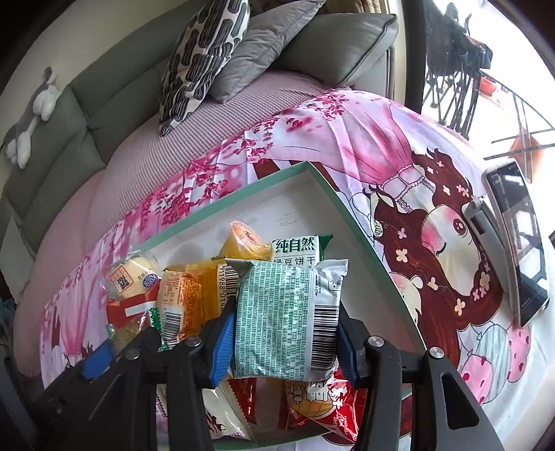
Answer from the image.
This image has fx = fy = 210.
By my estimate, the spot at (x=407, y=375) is 0.06 metres from the camera.
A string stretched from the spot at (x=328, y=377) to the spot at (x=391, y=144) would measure 0.28 metres.
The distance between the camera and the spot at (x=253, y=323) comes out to 0.10 metres.
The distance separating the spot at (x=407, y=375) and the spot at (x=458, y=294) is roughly 0.13 metres.
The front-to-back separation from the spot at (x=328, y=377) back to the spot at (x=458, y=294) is 0.05 metres.
